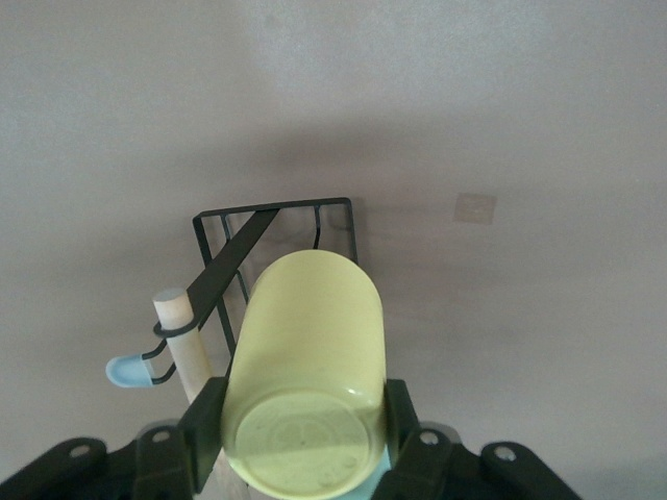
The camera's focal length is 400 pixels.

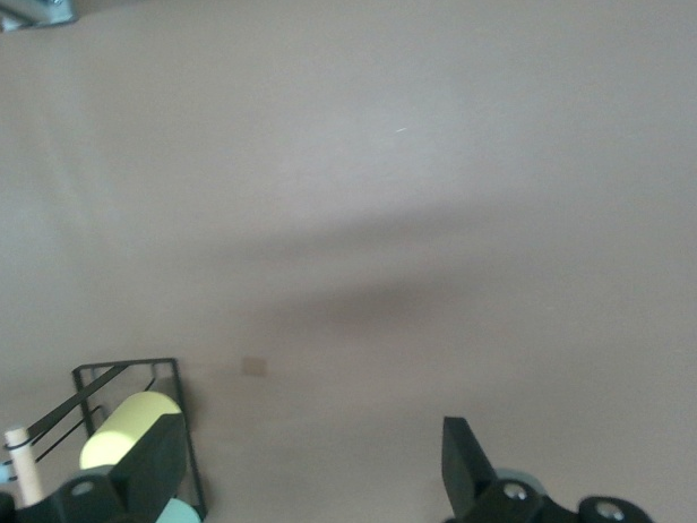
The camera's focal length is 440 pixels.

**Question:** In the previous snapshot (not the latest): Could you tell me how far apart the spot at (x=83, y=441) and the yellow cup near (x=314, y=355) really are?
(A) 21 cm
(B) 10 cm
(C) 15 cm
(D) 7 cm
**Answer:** D

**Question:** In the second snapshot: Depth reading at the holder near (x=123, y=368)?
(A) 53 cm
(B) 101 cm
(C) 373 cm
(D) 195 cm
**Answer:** A

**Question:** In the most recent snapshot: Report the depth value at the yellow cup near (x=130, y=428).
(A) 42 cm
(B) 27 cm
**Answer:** A

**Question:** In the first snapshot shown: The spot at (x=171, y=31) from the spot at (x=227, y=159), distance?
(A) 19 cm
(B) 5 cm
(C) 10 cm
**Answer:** C

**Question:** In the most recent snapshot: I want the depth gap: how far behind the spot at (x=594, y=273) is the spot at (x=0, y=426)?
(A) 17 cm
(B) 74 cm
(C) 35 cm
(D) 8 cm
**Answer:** D

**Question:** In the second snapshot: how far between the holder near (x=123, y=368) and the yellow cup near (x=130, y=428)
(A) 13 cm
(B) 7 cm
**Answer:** A

